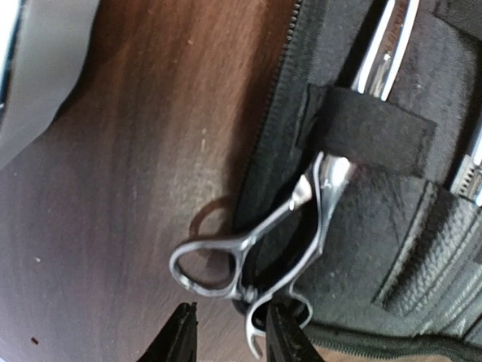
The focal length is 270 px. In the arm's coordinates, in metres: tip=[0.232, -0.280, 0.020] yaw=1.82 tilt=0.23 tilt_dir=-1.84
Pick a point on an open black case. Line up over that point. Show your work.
Open black case: pixel (417, 240)
Where the gripper would land: (235, 303)
Gap right in the image ≈ 0.064 m
Gap up in the image ≈ 0.033 m
Image right, in the arm's axes = (cos(yaw), sin(yaw)) = (cos(1.82), sin(1.82)) = (-0.247, 0.969)
Image up, in the arm's axes = (-sin(yaw), cos(yaw)) = (-0.969, -0.247)
Move = gap right * image right + gap up * image up = 0.064 * (-0.247, 0.969) + 0.033 * (-0.969, -0.247) = (-0.048, 0.054) m
New position = tip + move = (0.232, -0.280) + (-0.048, 0.054) = (0.184, -0.226) m
Length of the move = sqrt((-0.048)^2 + 0.054^2) = 0.072 m
Lined up already (within 0.02 m)? 0.072 >= 0.02, so no
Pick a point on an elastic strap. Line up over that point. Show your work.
Elastic strap: pixel (368, 130)
Where the gripper would land: (235, 303)
Gap right in the image ≈ 0.036 m
Gap up in the image ≈ 0.069 m
Image right, in the arm's axes = (cos(yaw), sin(yaw)) = (cos(1.82), sin(1.82)) = (-0.247, 0.969)
Image up, in the arm's axes = (-sin(yaw), cos(yaw)) = (-0.969, -0.247)
Move = gap right * image right + gap up * image up = 0.036 * (-0.247, 0.969) + 0.069 * (-0.969, -0.247) = (-0.076, 0.018) m
New position = tip + move = (0.232, -0.280) + (-0.076, 0.018) = (0.156, -0.262) m
Length of the move = sqrt((-0.076)^2 + 0.018^2) = 0.078 m
Lined up already (within 0.02 m)? 0.078 >= 0.02, so no
